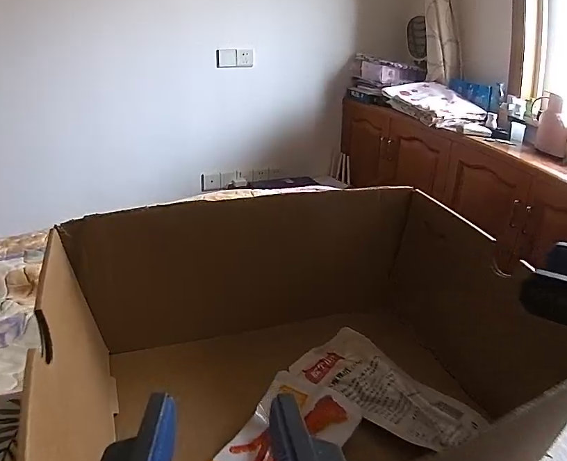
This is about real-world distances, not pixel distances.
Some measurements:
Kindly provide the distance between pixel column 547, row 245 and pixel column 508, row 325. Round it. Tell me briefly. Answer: 1.2 m
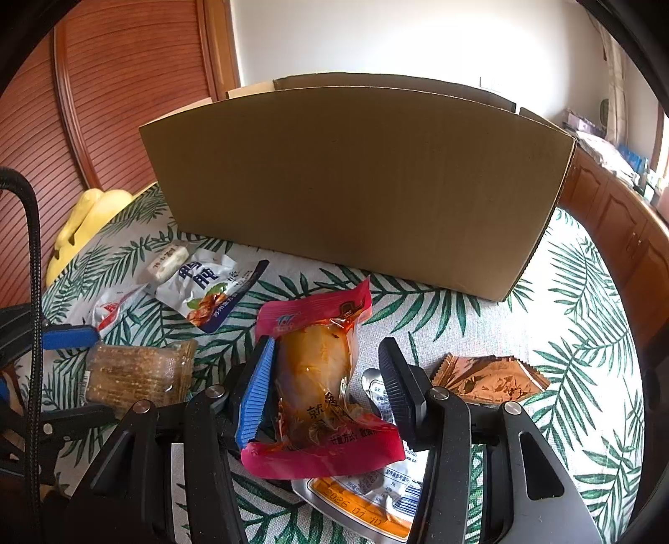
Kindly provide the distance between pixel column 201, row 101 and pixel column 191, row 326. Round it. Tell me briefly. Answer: 0.2 m
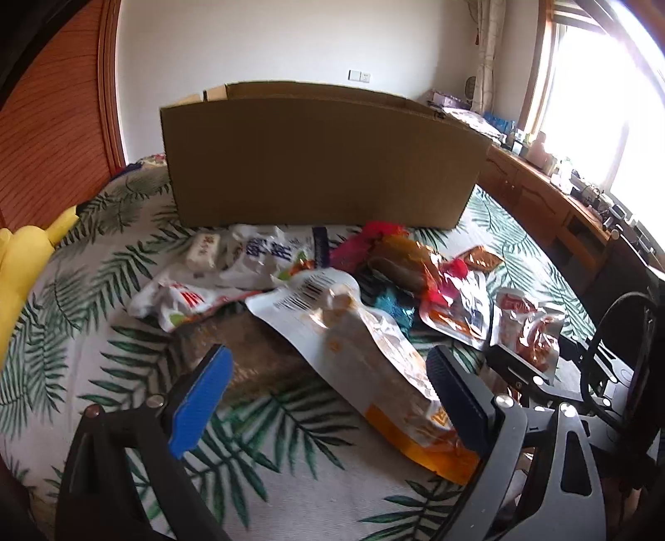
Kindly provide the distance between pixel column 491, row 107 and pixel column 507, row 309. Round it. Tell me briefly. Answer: 2.1 m
